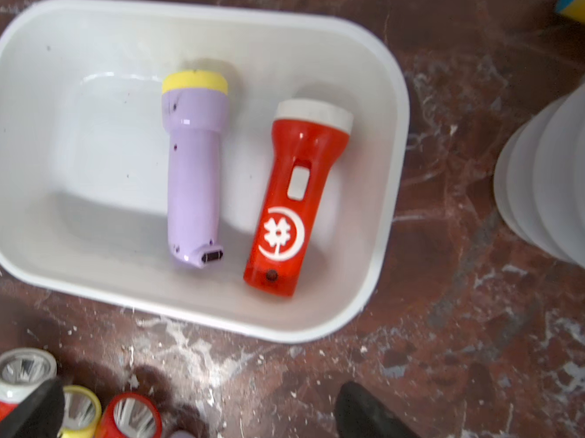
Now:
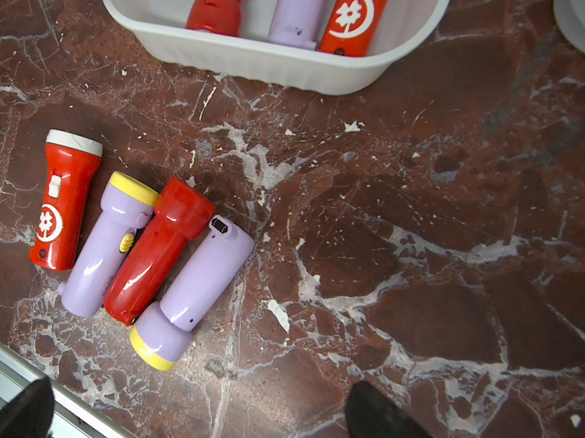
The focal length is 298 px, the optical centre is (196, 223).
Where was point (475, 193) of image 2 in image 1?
[424, 388]
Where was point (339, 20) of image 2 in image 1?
[268, 238]
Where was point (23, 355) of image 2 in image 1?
out of view
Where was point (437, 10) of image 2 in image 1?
[369, 280]
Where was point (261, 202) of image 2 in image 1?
[211, 402]
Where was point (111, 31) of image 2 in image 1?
hidden
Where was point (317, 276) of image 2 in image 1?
out of view
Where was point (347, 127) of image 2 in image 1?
hidden
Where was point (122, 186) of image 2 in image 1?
hidden
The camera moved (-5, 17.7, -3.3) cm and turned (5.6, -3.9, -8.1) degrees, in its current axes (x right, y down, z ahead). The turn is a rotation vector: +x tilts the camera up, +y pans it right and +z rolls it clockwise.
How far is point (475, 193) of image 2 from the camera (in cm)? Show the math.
Same point in image 1: (424, 388)
Lens distortion: small, but non-square pixels can throw off triangulation
Depth by eye ≈ 22.5 cm
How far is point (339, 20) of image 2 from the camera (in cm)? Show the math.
Same point in image 1: (268, 238)
Lens distortion: small, but non-square pixels can throw off triangulation
Depth by eye ≈ 22.3 cm
